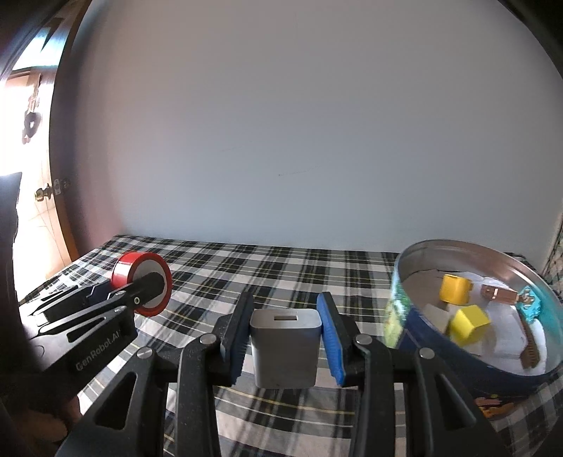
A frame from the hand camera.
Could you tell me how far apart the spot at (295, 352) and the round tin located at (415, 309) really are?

About 4.1 inches

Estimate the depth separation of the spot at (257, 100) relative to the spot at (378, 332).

About 4.5 inches

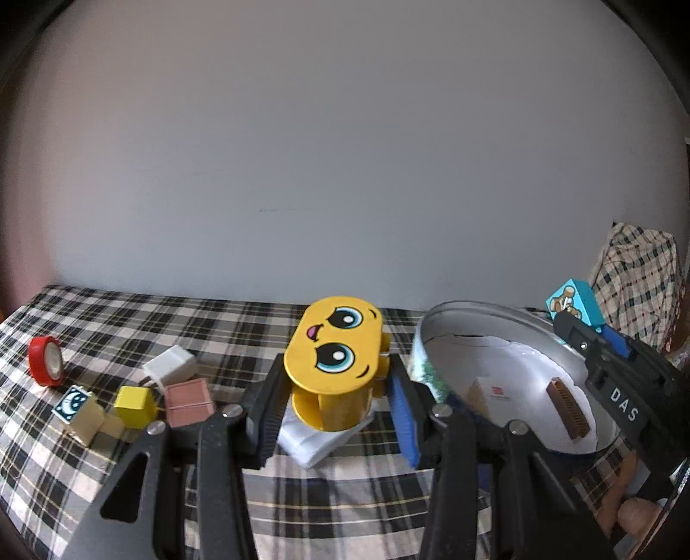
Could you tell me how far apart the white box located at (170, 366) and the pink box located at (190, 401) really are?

About 1.9 inches

